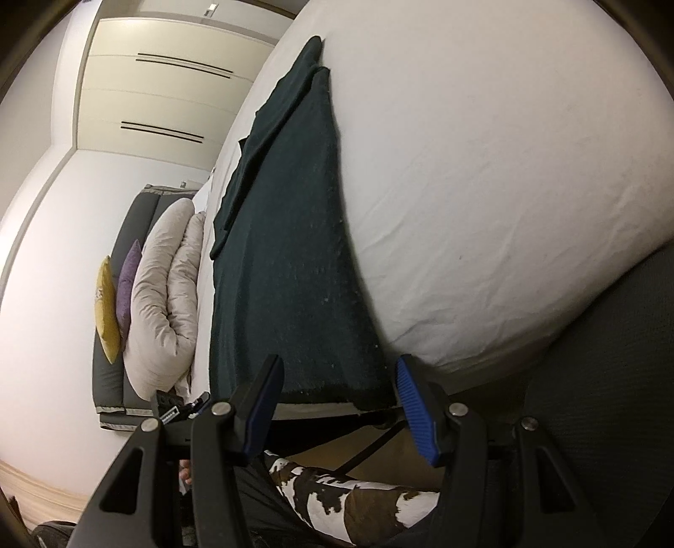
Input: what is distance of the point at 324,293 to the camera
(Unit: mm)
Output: 143 millimeters.
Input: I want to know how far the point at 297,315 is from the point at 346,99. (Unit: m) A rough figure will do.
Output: 0.17 meters.
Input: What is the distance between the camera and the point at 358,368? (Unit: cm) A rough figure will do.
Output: 12 centimeters.
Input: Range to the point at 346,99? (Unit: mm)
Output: 164 millimeters.
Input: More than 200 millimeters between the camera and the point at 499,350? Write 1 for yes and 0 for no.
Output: 0
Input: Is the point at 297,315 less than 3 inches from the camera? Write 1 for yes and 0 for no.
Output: 0
